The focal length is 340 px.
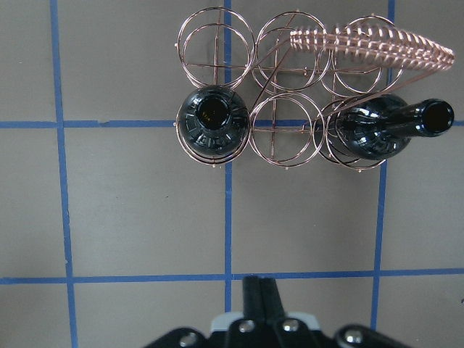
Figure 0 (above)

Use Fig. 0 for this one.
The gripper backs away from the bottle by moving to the left.
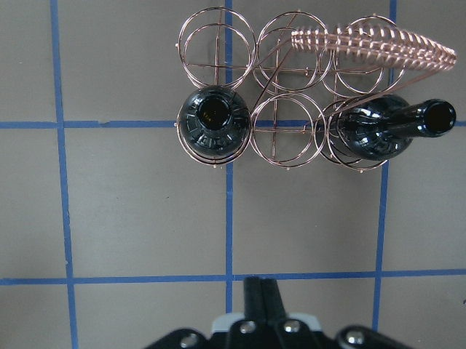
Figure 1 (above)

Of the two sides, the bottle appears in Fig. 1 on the right.
